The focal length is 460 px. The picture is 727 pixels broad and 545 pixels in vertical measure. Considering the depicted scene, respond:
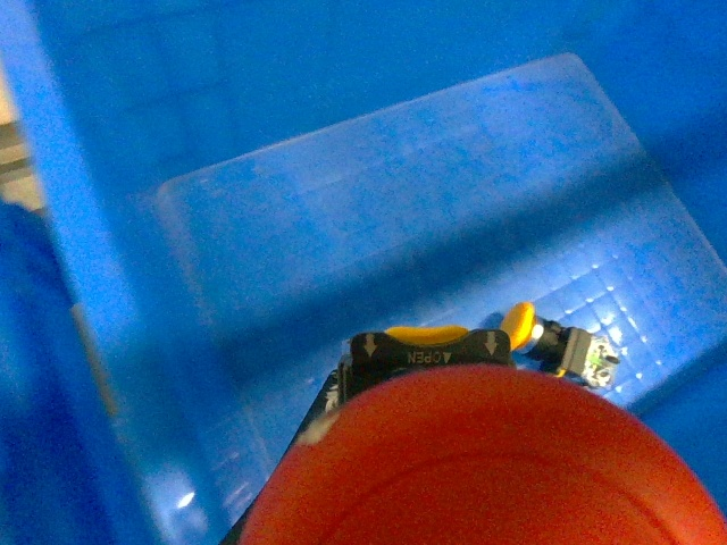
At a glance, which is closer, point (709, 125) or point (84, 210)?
point (84, 210)

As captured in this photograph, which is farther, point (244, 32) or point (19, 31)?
point (244, 32)

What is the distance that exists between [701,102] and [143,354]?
1.355 feet

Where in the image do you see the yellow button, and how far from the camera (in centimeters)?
(523, 325), 29.7 centimeters

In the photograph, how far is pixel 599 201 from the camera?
0.375 metres

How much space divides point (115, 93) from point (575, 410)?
23.7cm

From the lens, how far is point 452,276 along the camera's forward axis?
327mm

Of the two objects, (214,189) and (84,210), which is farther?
(214,189)

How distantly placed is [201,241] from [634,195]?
346 mm

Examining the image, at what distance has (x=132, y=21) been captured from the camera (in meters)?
0.190

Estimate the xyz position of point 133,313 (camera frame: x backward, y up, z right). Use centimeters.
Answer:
(-13.2, -0.8, -6.9)

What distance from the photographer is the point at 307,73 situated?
0.274m

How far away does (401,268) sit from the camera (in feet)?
1.053

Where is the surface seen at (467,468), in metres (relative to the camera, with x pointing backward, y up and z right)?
(-0.060, -0.024, 0.012)

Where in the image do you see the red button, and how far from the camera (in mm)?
(478, 460), 60 mm

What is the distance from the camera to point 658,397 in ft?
1.085

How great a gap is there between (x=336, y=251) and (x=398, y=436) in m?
0.256

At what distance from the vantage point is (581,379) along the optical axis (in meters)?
0.295

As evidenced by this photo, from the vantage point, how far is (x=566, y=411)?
2.59 inches
